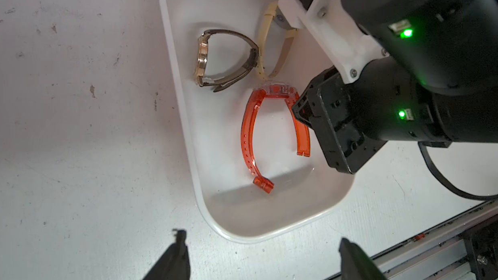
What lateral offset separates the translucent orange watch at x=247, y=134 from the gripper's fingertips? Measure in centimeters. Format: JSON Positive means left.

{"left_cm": 1.5}

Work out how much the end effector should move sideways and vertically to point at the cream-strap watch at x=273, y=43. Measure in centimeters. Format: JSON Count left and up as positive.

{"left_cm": -1.4, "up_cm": 0.4}

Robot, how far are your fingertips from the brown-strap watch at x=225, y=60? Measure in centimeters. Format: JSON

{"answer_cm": 22.9}

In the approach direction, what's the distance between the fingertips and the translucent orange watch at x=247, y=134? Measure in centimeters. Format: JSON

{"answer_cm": 17.6}

